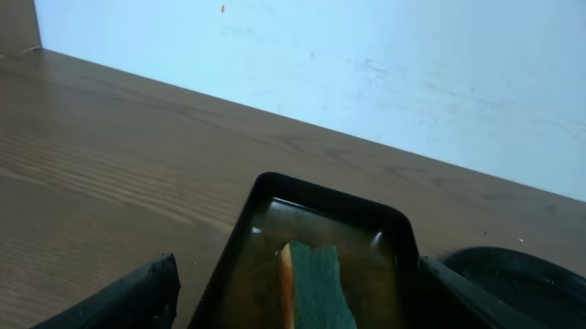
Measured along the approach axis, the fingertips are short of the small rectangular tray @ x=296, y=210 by 24 centimetres.
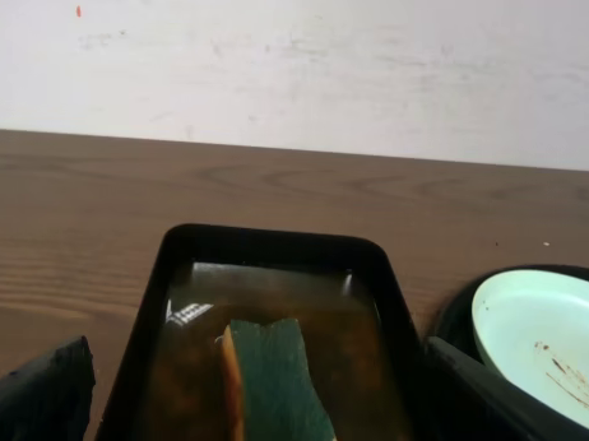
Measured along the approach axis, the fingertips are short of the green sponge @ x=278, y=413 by 9 centimetres.
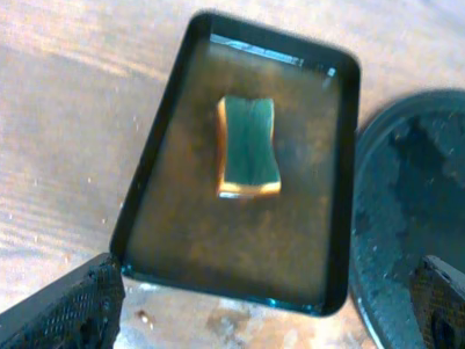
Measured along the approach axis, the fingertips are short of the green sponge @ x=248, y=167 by 22 centimetres.
